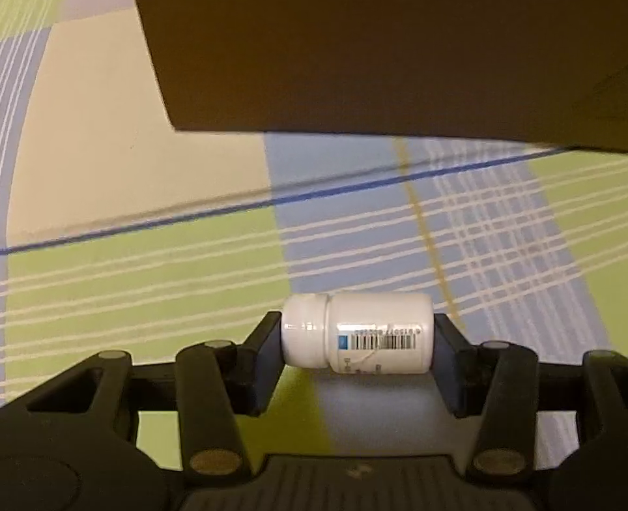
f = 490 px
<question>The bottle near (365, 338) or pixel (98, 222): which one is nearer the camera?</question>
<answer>The bottle near (365, 338).</answer>
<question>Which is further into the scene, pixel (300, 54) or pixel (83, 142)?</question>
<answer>Pixel (83, 142).</answer>
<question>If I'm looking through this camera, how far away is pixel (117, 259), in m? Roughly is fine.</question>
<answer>0.22 meters.</answer>
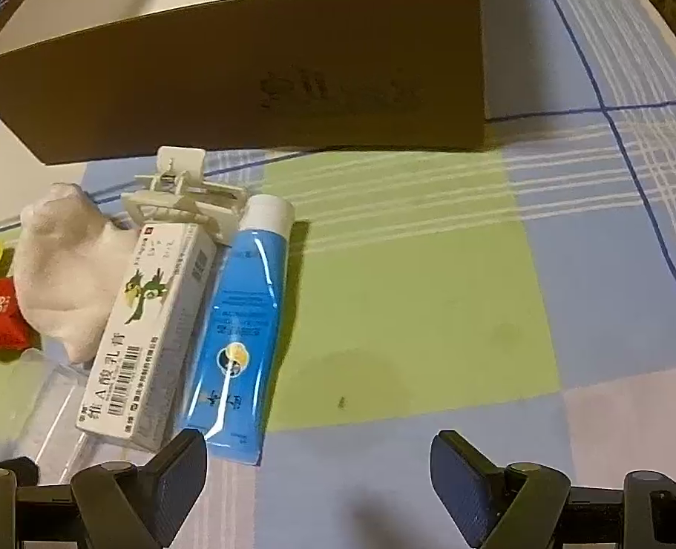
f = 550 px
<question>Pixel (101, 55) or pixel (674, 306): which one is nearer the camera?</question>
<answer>Pixel (674, 306).</answer>
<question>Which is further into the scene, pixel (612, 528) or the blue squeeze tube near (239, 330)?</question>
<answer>The blue squeeze tube near (239, 330).</answer>
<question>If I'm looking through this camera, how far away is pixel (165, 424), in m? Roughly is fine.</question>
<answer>0.27 meters.</answer>
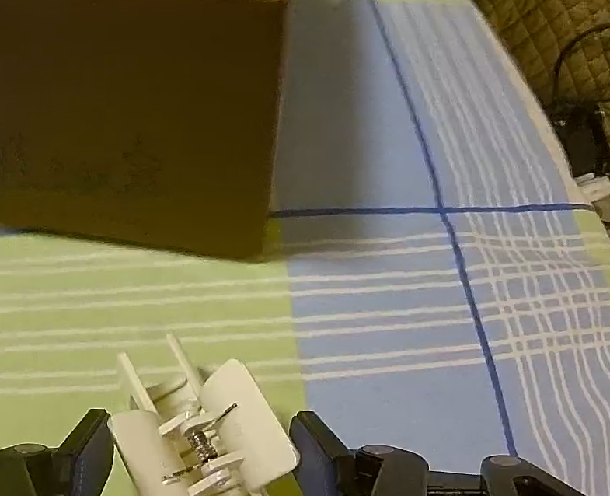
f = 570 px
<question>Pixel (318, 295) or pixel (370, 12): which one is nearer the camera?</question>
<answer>Pixel (318, 295).</answer>
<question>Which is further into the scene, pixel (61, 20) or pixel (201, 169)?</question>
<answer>Pixel (201, 169).</answer>
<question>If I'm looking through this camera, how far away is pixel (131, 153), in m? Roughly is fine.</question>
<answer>0.19 meters.</answer>
